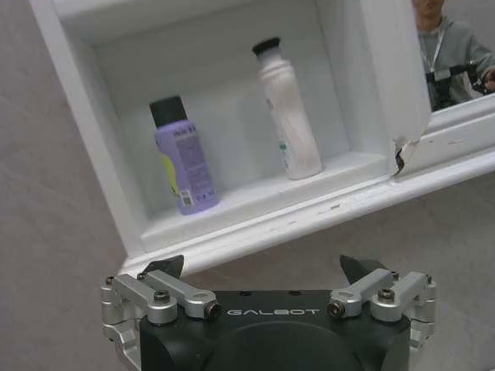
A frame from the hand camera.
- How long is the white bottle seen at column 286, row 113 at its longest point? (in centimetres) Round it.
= 15
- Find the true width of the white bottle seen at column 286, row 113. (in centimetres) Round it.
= 3
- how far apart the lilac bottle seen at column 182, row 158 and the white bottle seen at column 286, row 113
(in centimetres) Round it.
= 12
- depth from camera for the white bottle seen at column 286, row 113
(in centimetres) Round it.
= 35
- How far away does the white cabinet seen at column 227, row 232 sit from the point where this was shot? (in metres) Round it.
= 0.32
